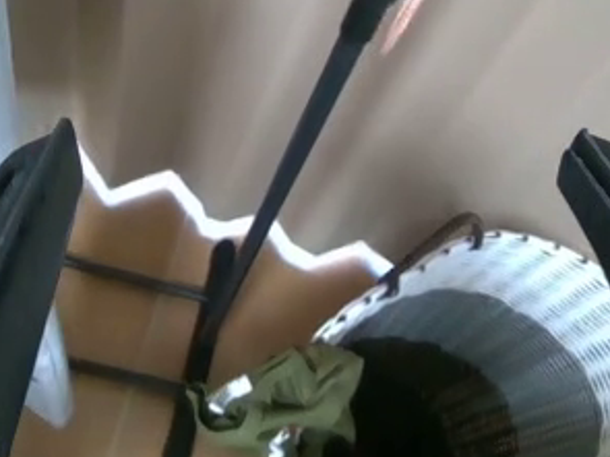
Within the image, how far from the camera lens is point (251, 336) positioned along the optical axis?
1.134m

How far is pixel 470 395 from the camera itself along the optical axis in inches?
44.30

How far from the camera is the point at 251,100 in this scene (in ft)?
3.338

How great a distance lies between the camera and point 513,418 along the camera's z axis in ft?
3.457

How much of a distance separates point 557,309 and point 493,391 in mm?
210

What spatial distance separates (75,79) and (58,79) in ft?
0.083

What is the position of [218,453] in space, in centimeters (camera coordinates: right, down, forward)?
(-13.4, 34.4, 104.2)

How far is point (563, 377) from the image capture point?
97.1 cm

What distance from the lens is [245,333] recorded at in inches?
44.60

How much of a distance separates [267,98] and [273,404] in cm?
52.2

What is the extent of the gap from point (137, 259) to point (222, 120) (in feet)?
0.922

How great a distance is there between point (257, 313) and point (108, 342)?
0.251 meters

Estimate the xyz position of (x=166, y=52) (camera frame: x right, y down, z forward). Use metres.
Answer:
(-0.199, -0.253, 0.942)

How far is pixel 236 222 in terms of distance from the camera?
1.215 m

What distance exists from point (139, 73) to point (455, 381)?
2.336 feet

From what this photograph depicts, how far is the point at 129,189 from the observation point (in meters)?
1.185

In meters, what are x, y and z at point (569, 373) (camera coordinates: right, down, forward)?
(0.367, 0.200, 0.958)

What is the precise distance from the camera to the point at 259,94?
100.5 centimetres
